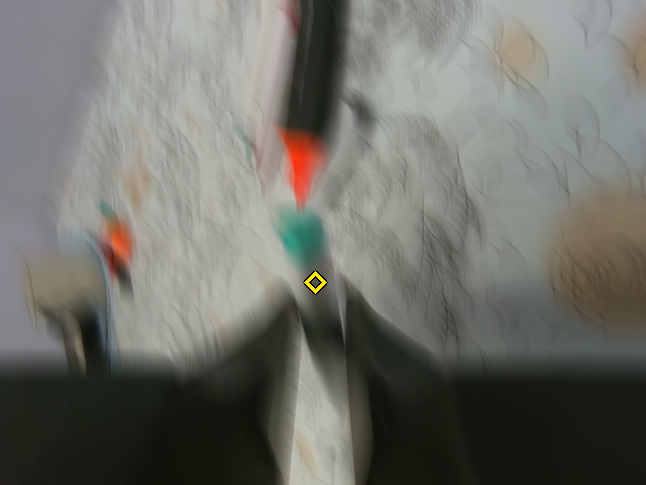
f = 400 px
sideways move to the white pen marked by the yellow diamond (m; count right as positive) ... -0.001
